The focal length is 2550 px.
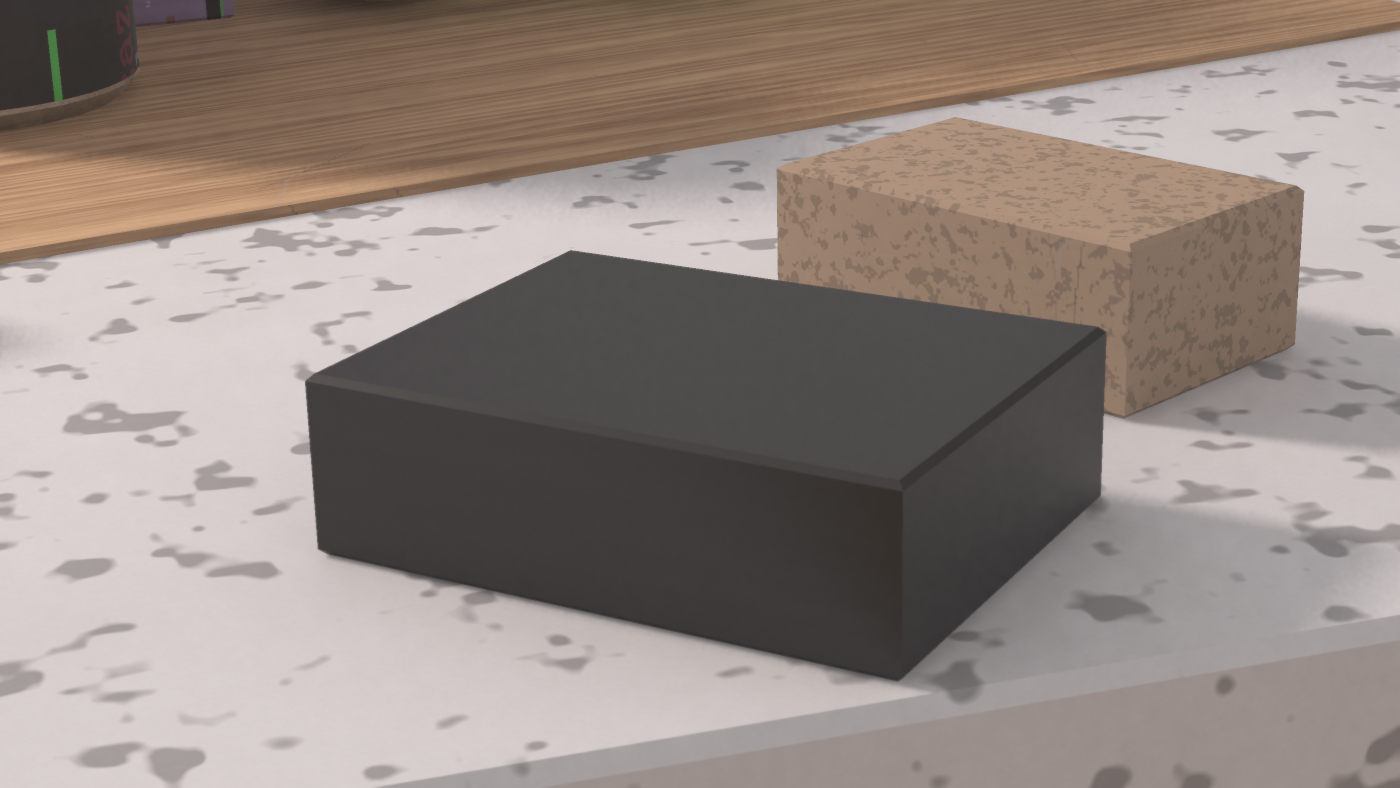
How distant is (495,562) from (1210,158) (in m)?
0.221

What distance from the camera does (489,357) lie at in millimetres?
296

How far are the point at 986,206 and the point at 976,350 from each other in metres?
0.056

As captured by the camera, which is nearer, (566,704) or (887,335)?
(566,704)

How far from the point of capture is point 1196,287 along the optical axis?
34.1 cm

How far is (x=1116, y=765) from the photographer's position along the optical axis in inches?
10.62

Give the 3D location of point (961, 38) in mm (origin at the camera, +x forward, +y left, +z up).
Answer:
(557, -57, 78)

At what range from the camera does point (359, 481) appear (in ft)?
0.959

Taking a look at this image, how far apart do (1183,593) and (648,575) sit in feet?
0.197

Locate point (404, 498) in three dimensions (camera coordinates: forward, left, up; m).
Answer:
(0.290, 0.034, -0.012)

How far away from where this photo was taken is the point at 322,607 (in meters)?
0.285

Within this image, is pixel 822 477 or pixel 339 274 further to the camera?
pixel 339 274

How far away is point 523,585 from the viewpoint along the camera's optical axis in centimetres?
28.5

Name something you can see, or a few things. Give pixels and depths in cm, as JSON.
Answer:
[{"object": "box", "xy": [1057, 244], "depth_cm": 33.6}]

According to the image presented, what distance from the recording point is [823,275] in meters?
0.369

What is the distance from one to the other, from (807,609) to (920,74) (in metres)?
0.275

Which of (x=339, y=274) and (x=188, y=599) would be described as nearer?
(x=188, y=599)

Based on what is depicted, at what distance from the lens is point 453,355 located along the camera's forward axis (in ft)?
0.974
